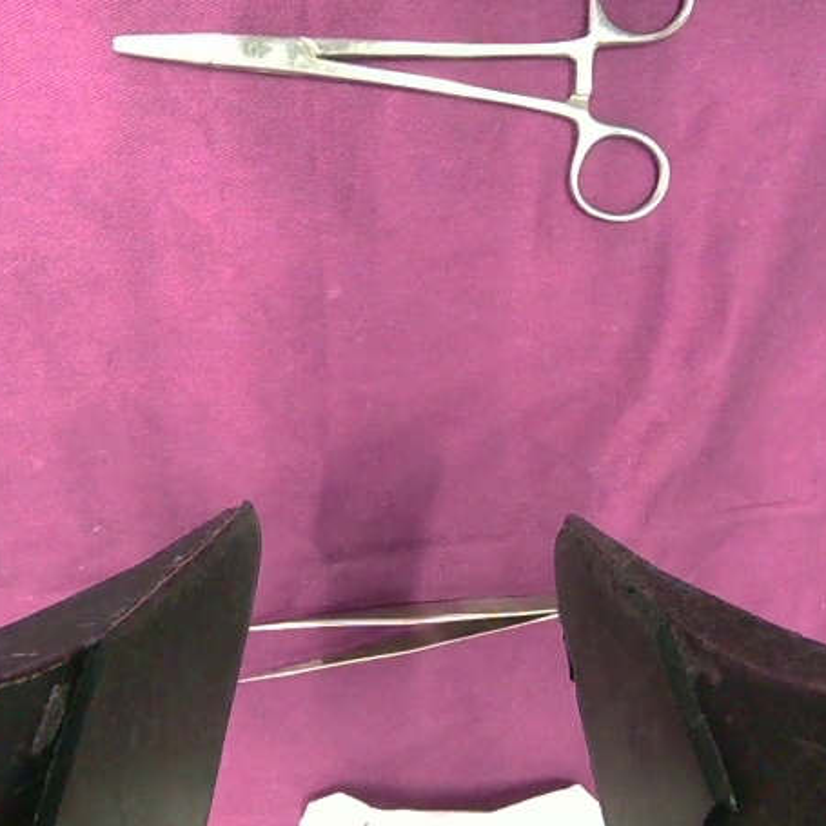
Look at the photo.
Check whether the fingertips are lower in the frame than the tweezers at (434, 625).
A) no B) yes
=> A)
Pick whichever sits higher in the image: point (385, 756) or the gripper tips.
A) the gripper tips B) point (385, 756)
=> A)
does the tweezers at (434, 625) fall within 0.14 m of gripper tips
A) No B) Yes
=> B)
